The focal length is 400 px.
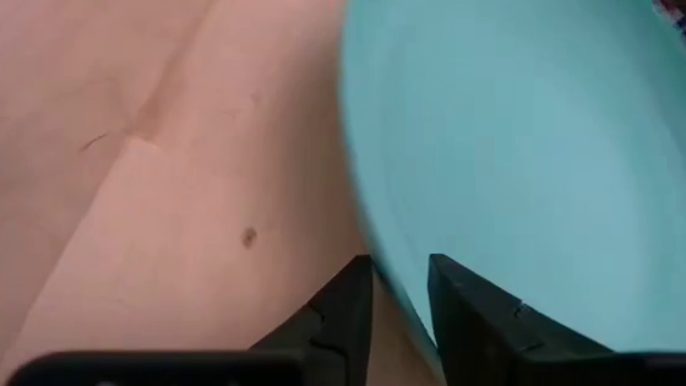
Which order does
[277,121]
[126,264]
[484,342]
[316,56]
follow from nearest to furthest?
[484,342]
[126,264]
[277,121]
[316,56]

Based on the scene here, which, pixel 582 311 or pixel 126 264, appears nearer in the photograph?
pixel 126 264

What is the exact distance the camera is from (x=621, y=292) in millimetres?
144

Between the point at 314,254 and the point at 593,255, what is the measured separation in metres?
0.110

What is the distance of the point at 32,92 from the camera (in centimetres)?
9.1

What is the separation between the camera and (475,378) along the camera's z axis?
2.80 inches

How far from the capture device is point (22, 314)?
76mm

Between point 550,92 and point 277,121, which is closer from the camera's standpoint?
point 277,121

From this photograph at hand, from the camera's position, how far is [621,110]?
180 millimetres

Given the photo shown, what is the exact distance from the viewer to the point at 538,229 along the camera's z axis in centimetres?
14.0

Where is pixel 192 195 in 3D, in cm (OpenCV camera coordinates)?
(-3.8, 0.1, 10.1)

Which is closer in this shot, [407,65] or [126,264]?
[126,264]

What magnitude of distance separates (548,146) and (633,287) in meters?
0.064

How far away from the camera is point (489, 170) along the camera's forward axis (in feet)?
0.456

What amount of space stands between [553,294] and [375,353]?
6.7cm

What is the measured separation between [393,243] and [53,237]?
3.00 inches

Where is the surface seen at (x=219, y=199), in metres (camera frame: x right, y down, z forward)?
(-0.032, 0.002, 0.104)

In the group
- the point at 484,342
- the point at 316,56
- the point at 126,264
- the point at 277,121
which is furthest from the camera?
the point at 316,56

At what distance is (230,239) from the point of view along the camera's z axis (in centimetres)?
10.2

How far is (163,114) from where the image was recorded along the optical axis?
10.5cm

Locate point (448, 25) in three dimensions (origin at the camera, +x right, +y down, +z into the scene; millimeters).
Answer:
(39, -61, 144)

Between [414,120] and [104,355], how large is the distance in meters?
0.108

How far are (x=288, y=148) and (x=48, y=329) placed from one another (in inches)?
2.82
